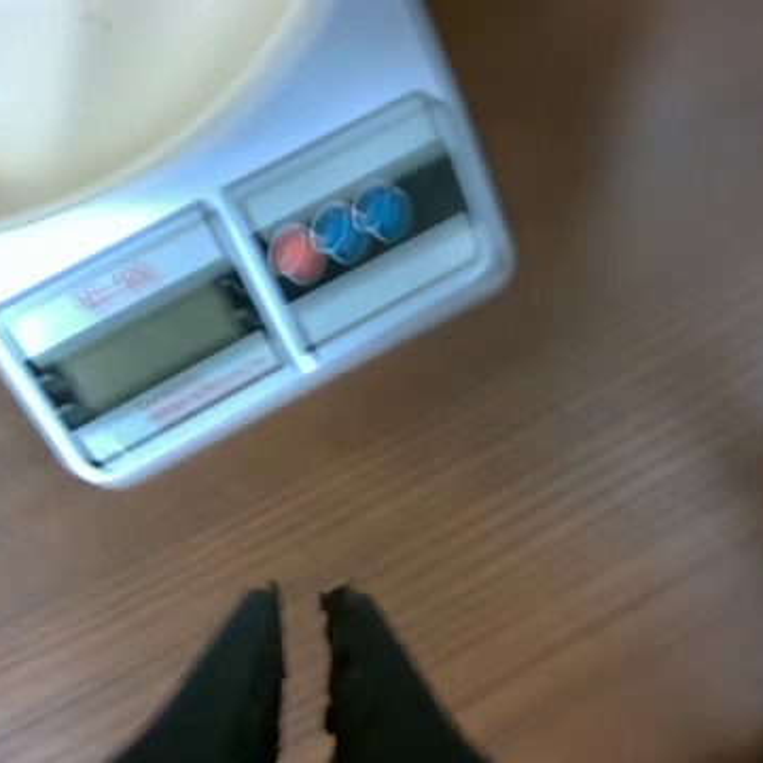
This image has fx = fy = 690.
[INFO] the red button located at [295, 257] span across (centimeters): 1.6
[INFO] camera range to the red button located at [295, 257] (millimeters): 206
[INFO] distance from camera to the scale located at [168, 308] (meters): 0.201
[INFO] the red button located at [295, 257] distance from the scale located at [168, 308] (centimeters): 4.1
